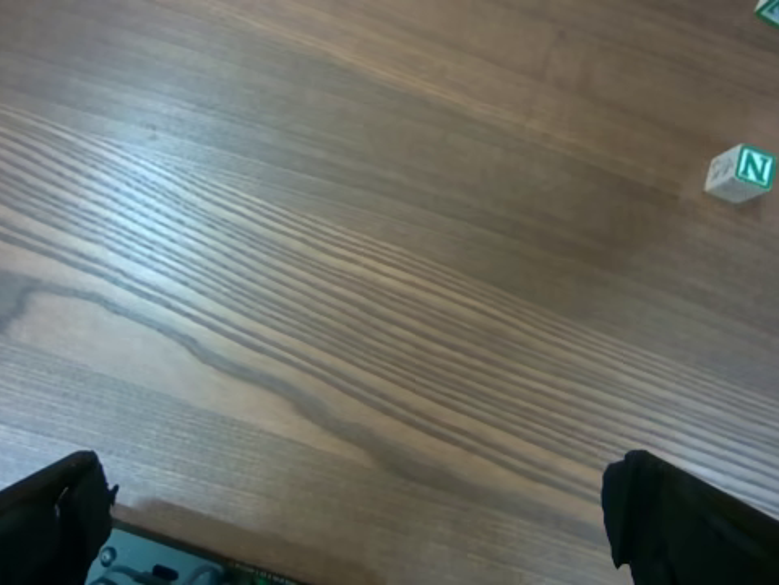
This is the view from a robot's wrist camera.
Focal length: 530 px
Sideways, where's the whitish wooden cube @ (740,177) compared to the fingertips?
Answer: 27.7 centimeters to the right
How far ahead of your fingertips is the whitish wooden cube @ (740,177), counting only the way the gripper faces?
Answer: About 31.3 centimeters
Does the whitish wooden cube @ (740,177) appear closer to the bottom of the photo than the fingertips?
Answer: No
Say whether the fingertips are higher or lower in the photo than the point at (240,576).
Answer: Higher
